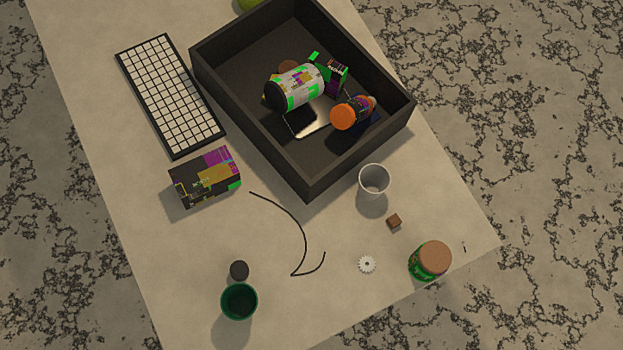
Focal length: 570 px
[request] Tell me the distance from the camera to the cup at (373, 181). Report lengths in m. Answer in a sentence.
[reply] It's about 1.24 meters away.
[request] So how far away from us is the box at (205, 177) in this picture? Report lengths in m. Answer in a sentence.
[reply] Its depth is about 1.15 meters.
[request] So how far is the bottle at (351, 111) from the box at (205, 177)? Report lengths in m. Tell me briefly.
[reply] About 0.33 meters, straight-line.
[request] please estimate depth for the bottle at (351, 111)
Report lengths in m. Tell me briefly.
[reply] 1.17 meters from the camera.
[request] Range to the spot at (322, 109)? Report lengths in m. Tell me briefly.
[reply] 1.28 meters or so.
[request] Please report the distance between the lens and the spot at (146, 65). Report lengths in m. Tell me briefly.
[reply] 1.30 meters from the camera.
[request] distance from camera to the spot at (345, 338)? Report lengths in m. Answer in a sentence.
[reply] The spot at (345, 338) sits about 1.76 meters away.
